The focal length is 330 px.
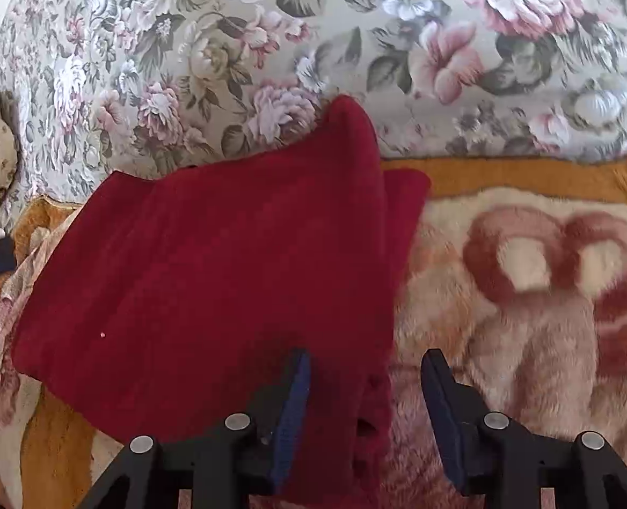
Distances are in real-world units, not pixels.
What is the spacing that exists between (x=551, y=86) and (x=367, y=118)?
150 mm

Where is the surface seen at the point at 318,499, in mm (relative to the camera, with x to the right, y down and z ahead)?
(-2, 98, 107)

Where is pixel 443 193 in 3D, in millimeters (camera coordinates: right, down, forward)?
(94, -46, 227)

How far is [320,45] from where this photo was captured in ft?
0.78

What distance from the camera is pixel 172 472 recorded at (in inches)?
2.49

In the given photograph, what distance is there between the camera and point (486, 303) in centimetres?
15.2

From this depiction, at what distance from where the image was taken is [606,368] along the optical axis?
10.8 centimetres

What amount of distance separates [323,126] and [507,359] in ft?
0.74

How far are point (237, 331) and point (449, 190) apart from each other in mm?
176

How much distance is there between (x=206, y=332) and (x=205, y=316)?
1.0cm

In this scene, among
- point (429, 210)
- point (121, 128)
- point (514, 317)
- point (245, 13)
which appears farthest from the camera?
point (121, 128)

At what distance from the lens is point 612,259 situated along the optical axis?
13.6cm

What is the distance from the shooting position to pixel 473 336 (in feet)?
0.47

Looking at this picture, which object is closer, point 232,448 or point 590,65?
point 232,448

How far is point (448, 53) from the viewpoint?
0.20 meters

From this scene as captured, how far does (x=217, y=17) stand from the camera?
25.5cm

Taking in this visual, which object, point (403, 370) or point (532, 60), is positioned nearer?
point (403, 370)

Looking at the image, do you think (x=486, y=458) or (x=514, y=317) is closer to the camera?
(x=486, y=458)

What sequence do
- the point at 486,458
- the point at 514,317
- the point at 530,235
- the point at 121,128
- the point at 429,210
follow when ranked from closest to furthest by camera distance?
the point at 486,458 < the point at 514,317 < the point at 530,235 < the point at 429,210 < the point at 121,128

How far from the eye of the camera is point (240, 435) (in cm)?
7.0

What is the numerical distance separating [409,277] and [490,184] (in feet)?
0.35

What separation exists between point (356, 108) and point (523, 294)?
7.13 inches

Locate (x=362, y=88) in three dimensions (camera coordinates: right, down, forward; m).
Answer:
(0.036, -0.137, 0.246)
